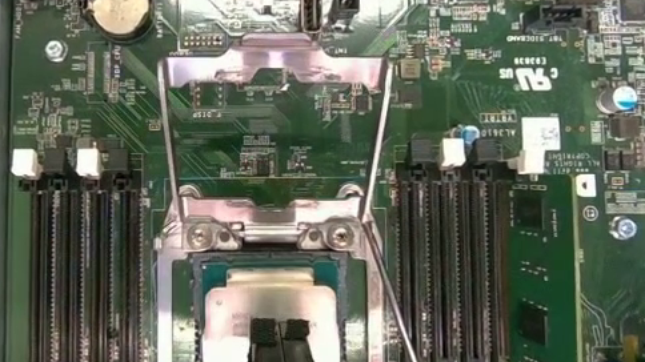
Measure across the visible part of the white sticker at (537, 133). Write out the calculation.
Physical size ≈ 1.3 cm
Edges: (523, 133), (559, 133)
Size in the image = 559 - 523 = 36 px
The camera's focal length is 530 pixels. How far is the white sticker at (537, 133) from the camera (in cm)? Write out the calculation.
Depth = focal length * physical size / size in the image = 530 * 1.3 / 36 = 19.1 cm
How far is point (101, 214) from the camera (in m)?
0.178
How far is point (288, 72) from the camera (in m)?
0.176
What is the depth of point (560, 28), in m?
0.184
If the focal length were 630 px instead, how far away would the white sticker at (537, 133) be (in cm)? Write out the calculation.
Depth = focal length * physical size / size in the image = 630 * 1.3 / 36 = 22.8 cm
